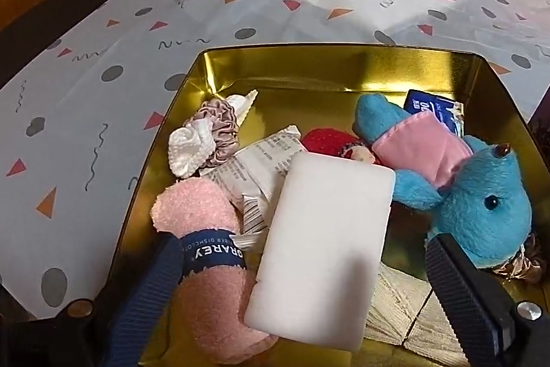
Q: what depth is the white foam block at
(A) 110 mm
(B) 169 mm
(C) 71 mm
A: (B) 169 mm
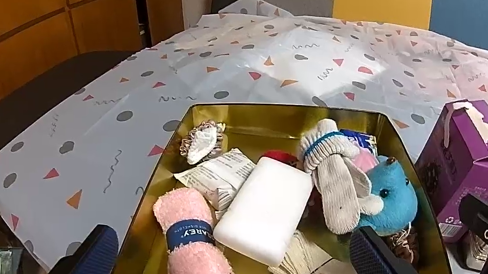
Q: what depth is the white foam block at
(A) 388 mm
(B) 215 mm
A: (B) 215 mm
